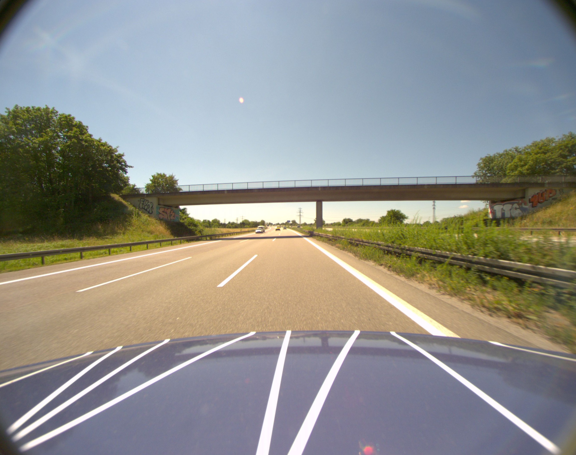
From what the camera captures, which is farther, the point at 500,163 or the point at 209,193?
the point at 500,163

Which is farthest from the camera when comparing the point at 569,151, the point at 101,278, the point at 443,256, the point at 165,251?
the point at 569,151

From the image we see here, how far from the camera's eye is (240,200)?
32684mm

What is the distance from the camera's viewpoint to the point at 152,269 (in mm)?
8803

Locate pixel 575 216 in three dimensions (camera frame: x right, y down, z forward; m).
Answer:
(29.82, -1.42, 21.09)

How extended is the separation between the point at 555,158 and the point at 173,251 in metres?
56.3

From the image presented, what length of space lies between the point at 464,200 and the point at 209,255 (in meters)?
36.2

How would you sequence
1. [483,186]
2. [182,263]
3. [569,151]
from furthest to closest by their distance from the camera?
1. [569,151]
2. [483,186]
3. [182,263]

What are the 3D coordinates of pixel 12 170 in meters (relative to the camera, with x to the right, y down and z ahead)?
(-30.41, -6.54, 22.19)

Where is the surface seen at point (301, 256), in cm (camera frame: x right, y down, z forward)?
(66, 146, 1096)

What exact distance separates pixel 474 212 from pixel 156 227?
50.3 m

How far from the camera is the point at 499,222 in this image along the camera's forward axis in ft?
91.0

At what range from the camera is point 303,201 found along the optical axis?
32.5m

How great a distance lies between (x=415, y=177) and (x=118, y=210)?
137 ft

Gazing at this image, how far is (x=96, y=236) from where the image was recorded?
23.9m

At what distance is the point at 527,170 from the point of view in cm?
3508

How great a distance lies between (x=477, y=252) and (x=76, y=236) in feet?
109

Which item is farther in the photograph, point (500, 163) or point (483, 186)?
point (500, 163)

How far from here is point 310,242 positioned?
66.2 feet

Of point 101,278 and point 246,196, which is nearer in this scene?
point 101,278

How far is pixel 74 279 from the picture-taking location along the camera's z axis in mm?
7574

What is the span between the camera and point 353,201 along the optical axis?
32.4 m

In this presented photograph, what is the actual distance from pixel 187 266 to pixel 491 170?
61.1 metres
